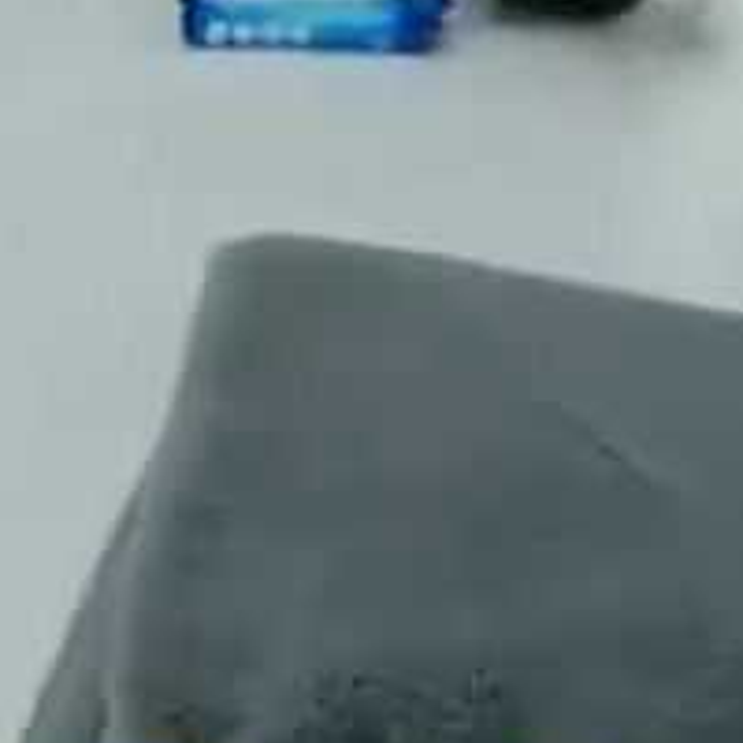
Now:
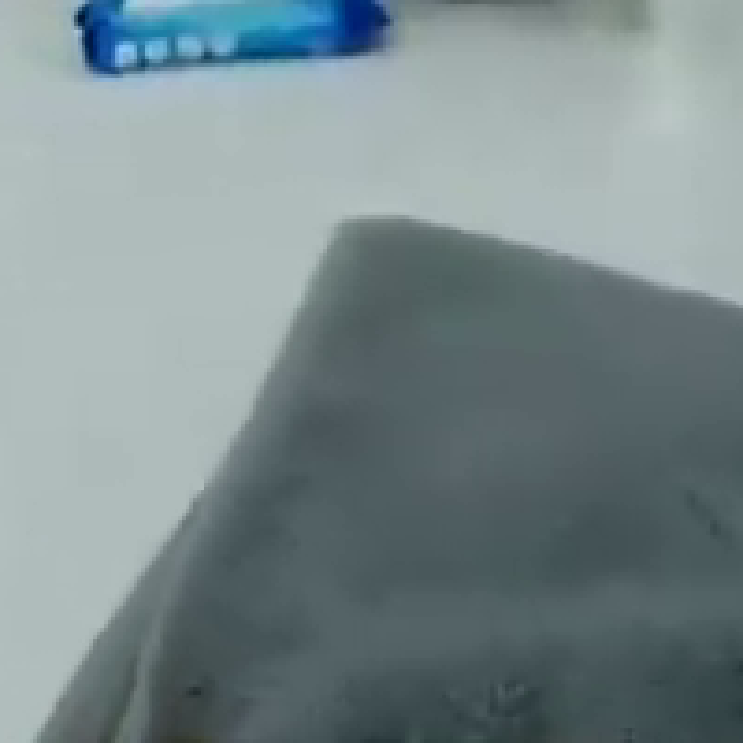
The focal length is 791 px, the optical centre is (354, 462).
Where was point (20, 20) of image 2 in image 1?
[122, 0]
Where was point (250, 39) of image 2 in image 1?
[323, 31]
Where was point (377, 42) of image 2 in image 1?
[433, 45]
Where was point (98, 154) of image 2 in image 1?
[181, 104]
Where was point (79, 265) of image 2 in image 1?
[151, 174]
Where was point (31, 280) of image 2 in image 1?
[111, 180]
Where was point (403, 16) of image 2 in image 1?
[464, 30]
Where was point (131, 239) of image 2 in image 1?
[196, 161]
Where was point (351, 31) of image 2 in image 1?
[408, 32]
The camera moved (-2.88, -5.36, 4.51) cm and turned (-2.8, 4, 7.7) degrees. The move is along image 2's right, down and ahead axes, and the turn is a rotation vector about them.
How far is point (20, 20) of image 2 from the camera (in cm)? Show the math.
Match in image 1: (122, 0)
Lens distortion: too large to triangulate
Estimated depth: about 48.9 cm
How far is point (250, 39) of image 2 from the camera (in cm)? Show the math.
Match in image 1: (323, 31)
Lens distortion: too large to triangulate
Estimated depth: about 36.3 cm
